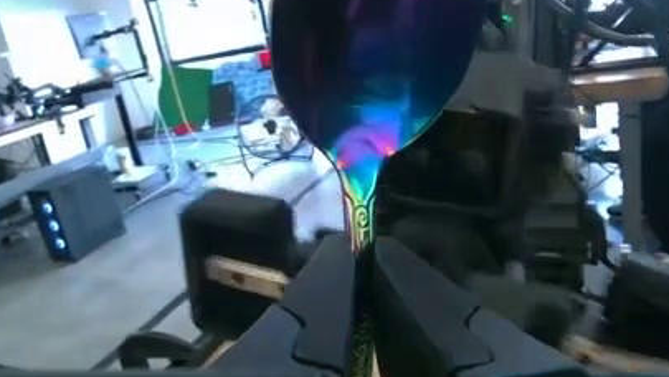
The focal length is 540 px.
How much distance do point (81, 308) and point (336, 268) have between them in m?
2.936

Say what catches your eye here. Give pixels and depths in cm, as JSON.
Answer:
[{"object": "iridescent purple bowl", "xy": [377, 2], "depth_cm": 10.0}]

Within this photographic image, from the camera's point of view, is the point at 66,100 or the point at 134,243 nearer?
the point at 134,243

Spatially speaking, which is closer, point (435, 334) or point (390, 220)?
point (435, 334)

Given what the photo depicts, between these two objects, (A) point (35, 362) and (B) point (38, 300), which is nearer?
(A) point (35, 362)

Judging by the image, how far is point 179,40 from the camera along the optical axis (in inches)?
195.60

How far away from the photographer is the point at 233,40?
15.898ft

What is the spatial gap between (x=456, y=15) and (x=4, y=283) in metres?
3.692

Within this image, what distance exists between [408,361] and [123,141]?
4632 millimetres

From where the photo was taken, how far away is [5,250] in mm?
3701

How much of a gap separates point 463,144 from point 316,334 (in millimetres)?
146

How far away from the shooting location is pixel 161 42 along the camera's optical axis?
16.397ft

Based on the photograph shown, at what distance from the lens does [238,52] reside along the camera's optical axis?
486.7 centimetres

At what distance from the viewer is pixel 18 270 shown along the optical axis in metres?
3.290

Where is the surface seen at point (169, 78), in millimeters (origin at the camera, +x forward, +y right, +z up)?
(5016, -1581, 1049)

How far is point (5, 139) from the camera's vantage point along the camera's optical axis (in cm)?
313.5

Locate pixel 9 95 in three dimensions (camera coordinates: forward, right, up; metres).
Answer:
(3.483, -2.196, 0.629)

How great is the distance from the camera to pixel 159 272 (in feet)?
9.573
